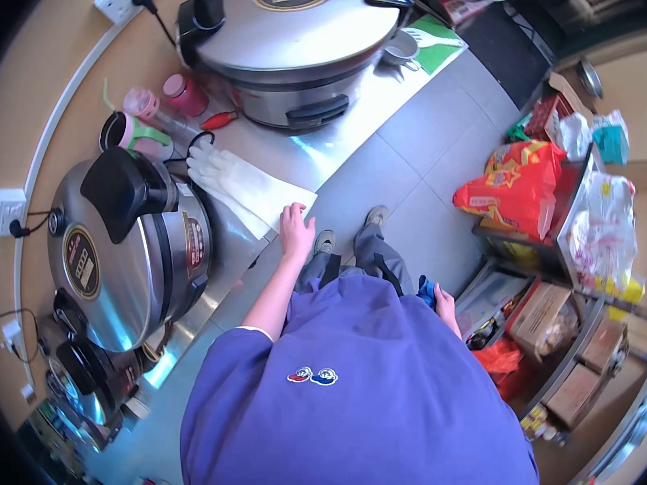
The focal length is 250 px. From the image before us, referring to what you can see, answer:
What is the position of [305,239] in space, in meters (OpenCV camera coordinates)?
(-0.040, -0.006, 0.556)

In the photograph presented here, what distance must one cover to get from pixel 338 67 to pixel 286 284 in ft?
1.346

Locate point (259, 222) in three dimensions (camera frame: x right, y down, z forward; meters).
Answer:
(-0.169, -0.051, 0.646)

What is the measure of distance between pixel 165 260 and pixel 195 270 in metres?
0.140

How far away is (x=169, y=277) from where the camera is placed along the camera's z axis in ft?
1.270

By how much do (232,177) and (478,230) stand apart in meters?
1.533

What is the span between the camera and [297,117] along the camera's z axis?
492mm

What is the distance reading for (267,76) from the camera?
33.5 centimetres

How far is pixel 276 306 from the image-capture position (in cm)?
45.0

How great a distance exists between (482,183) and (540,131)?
2.035 ft

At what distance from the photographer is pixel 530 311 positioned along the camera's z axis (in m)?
0.846

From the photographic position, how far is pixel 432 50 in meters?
0.576

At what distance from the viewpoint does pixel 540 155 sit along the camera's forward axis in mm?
939

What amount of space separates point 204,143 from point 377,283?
57.2 centimetres

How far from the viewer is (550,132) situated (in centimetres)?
101.6

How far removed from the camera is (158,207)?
367 mm

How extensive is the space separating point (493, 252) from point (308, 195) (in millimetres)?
1434

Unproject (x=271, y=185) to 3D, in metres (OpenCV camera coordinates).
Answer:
(-0.137, -0.146, 0.628)
